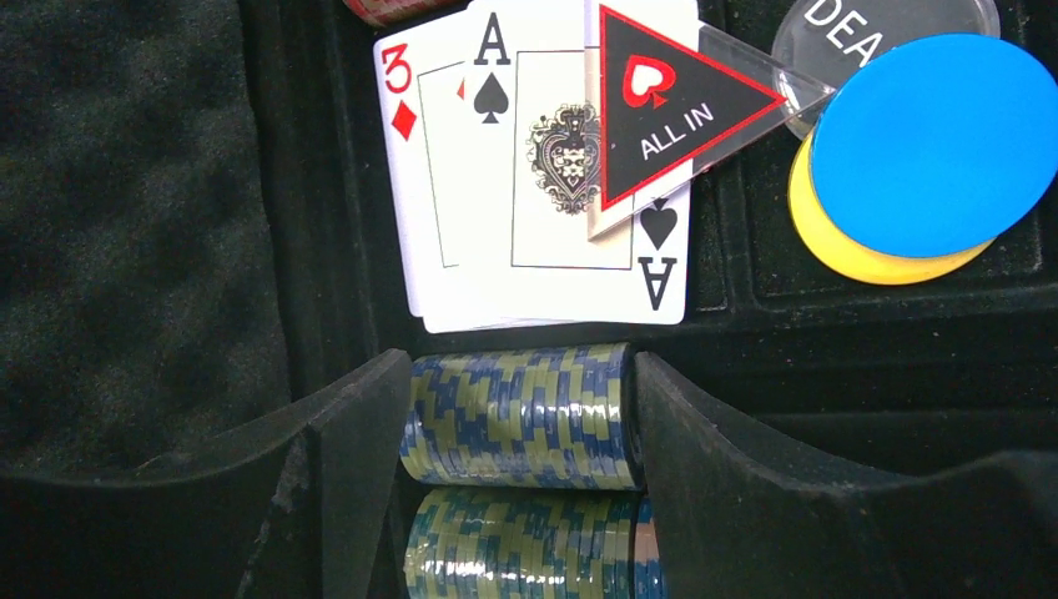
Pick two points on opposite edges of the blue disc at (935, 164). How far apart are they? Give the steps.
True size ≈ 4.9 cm
Edge pixels: (935, 36), (935, 256)
Size in pixels = 256 - 36 = 220 px
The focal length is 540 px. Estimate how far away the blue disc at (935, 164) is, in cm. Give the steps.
Distance = focal length × true size / size in pixels = 540 × 4.9 / 220 = 12.0 cm
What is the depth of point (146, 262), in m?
0.148
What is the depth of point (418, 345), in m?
0.172
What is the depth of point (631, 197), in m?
0.145
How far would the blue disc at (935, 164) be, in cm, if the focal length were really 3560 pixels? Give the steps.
Distance = focal length × true size / size in pixels = 3560 × 4.9 / 220 = 79.3 cm
